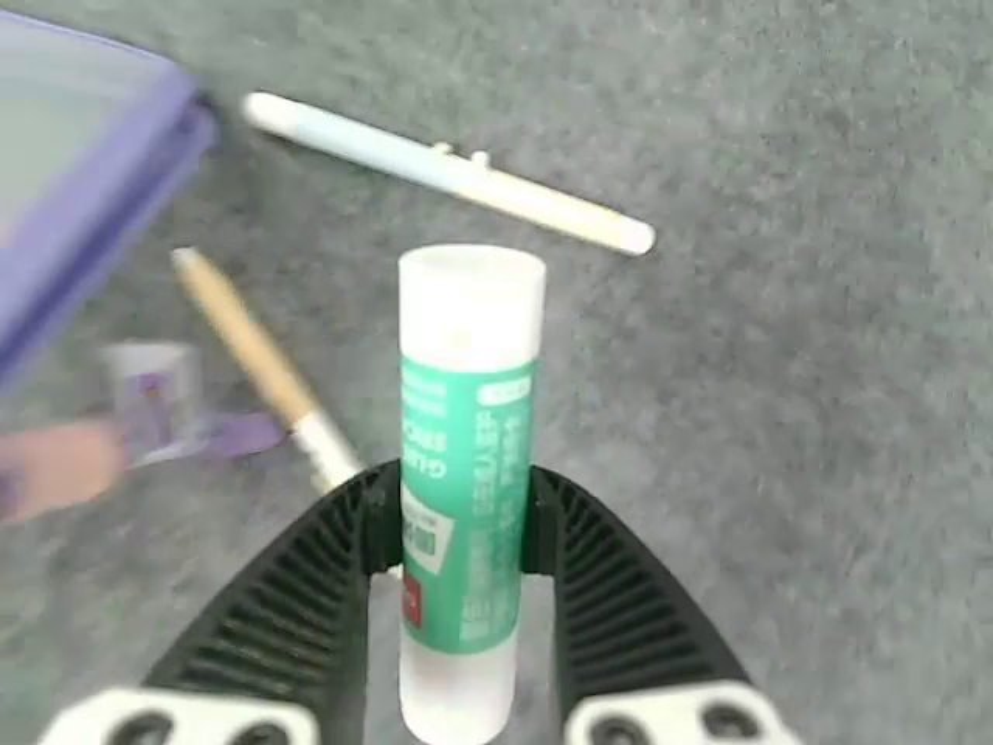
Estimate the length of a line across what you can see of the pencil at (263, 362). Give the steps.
Real span: about 1.4 cm
Edges: (247, 374), (282, 350)
Span in the image = sqrt((282 - 247)^2 + (374 - 350)^2) = 42 px
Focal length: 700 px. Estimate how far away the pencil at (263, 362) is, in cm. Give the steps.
Distance = focal length * real span / span in the image = 700 * 1.4 / 42 = 23.3 cm
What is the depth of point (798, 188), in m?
0.267
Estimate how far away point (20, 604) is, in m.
0.238
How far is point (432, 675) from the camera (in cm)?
12.7
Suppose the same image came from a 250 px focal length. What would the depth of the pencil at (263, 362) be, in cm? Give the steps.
Distance = focal length * real span / span in the image = 250 * 1.4 / 42 = 8.3 cm
